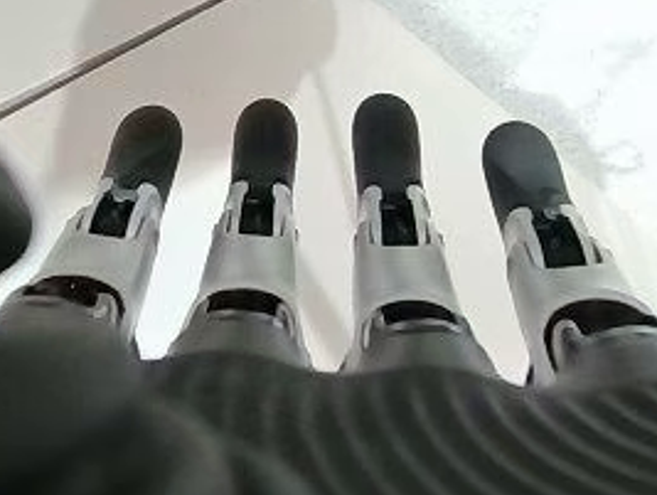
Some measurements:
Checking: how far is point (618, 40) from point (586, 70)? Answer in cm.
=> 3.1 centimeters
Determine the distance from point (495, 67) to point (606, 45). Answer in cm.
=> 8.1 centimeters
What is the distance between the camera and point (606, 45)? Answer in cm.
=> 55.9 centimeters
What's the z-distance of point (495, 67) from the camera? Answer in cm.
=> 57.5 centimeters
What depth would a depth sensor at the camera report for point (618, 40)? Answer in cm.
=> 55.7 centimeters
